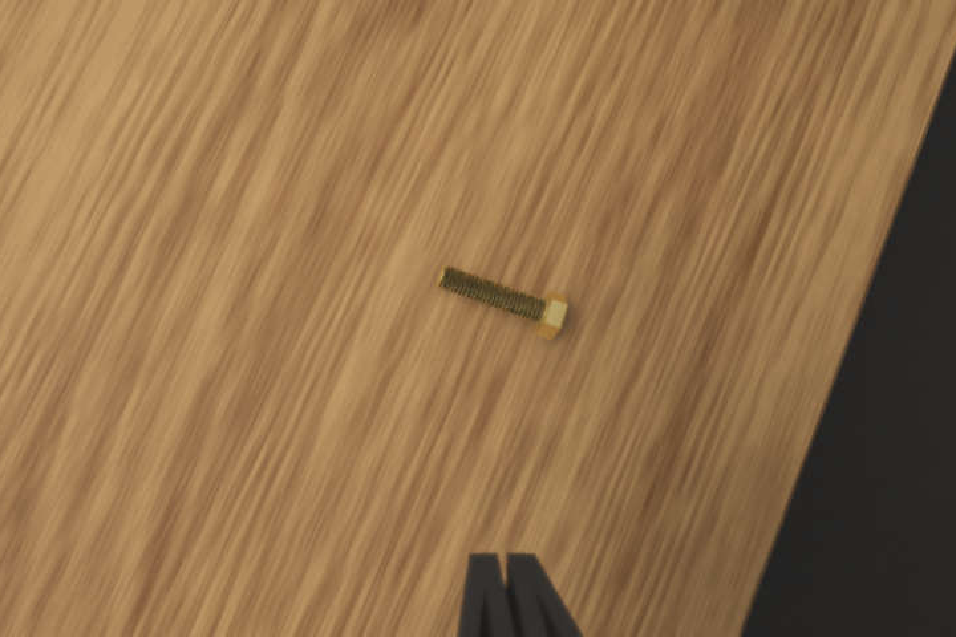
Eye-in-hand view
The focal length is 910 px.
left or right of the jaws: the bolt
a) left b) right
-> b)
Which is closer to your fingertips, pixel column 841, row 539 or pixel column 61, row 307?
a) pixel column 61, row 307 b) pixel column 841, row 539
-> a)
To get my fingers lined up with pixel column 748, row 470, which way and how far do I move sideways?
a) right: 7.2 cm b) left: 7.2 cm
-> a)
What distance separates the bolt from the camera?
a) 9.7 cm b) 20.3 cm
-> b)
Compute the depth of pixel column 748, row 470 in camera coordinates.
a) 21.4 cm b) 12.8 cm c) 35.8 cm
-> a)
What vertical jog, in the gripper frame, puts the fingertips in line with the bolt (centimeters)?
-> Up: 0.3 cm.
